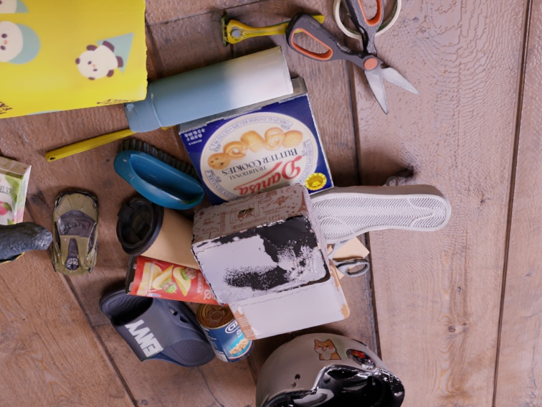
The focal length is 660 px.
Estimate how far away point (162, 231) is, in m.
0.939
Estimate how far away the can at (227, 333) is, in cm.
114.0
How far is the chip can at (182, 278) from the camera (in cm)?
106.0
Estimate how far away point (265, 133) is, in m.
0.912
